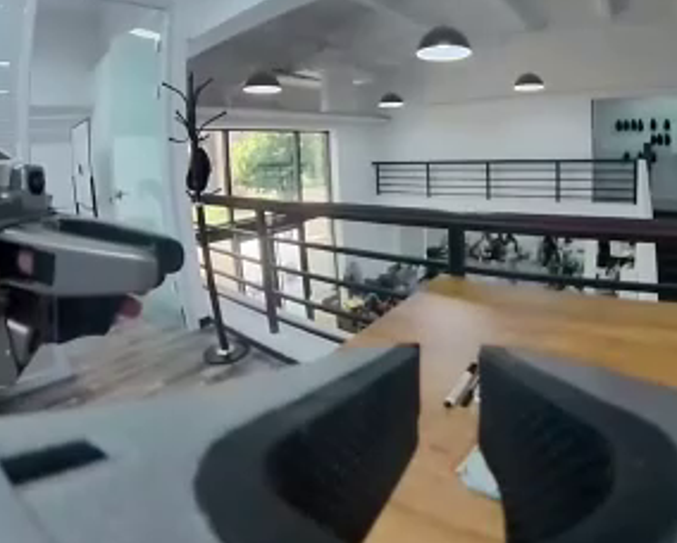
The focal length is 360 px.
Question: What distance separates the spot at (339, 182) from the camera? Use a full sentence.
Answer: The range from the camera to the spot at (339, 182) is 7.27 metres.

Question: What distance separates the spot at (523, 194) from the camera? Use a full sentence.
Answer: The range from the camera to the spot at (523, 194) is 5.96 metres.

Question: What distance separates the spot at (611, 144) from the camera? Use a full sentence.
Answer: The range from the camera to the spot at (611, 144) is 5.00 metres.

